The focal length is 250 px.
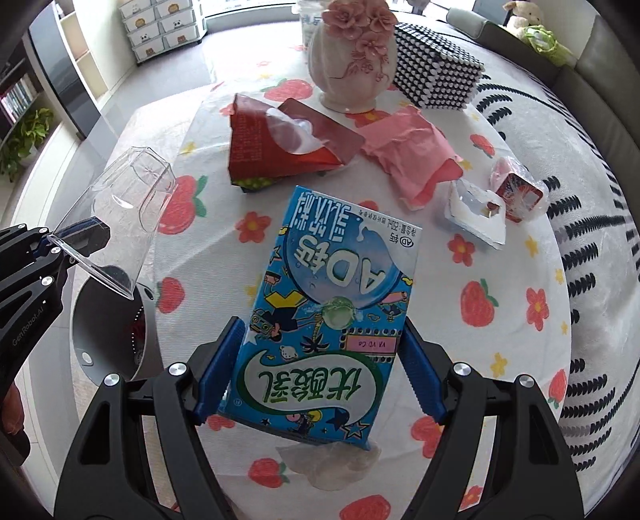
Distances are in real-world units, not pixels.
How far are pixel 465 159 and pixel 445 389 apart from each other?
1.062 ft

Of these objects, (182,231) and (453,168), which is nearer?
(453,168)

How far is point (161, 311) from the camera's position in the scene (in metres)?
0.192

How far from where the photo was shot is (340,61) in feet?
0.751

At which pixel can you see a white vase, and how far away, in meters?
(351, 60), 0.221 meters

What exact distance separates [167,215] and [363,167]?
22.5 centimetres

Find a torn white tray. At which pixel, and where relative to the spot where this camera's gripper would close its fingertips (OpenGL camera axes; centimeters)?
[475, 216], offset (15.9, 7.8, -8.4)

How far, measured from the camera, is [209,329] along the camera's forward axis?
0.190m

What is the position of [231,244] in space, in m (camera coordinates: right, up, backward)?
(-0.082, 0.012, -0.219)

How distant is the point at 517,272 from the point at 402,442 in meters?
0.223

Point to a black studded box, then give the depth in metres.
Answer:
(435, 76), 0.266 metres

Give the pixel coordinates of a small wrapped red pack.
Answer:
[519, 192]

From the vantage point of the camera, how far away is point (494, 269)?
22.1cm

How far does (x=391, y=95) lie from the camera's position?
329mm

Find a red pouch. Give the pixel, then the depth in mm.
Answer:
(280, 144), 208 mm

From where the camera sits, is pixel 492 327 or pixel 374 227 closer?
pixel 374 227

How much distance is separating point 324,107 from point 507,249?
0.304 metres

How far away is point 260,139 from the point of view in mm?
202

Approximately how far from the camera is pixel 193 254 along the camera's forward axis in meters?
0.214

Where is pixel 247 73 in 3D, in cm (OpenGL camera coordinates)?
(-13.1, 33.5, -34.5)

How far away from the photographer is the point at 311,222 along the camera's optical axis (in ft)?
0.351

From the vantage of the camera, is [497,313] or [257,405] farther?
[497,313]

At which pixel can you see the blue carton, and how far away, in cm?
(331, 304), 10.0 cm
